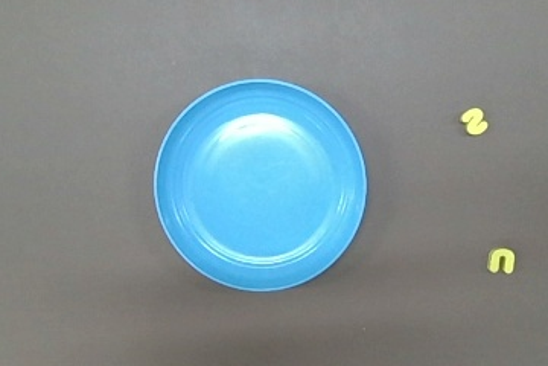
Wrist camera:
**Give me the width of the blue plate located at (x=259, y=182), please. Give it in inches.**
about 7.7 in

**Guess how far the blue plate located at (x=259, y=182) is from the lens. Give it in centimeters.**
about 56.5 cm

